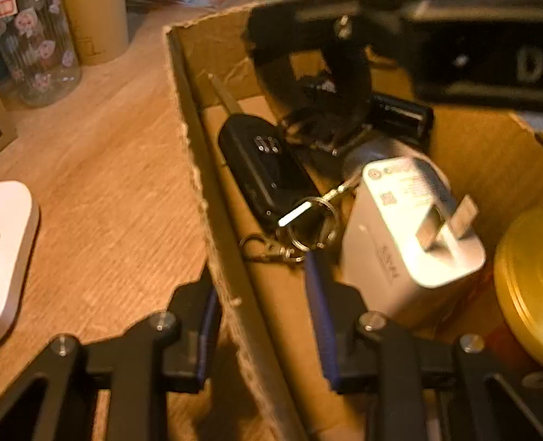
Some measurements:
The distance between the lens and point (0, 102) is 17.2cm.
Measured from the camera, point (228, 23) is 16.8cm away.
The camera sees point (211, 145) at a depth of 18.6cm.
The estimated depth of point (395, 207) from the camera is 9.6cm.
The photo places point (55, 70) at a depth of 20.4cm.
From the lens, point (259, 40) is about 10.4cm away.
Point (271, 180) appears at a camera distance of 14.0cm.
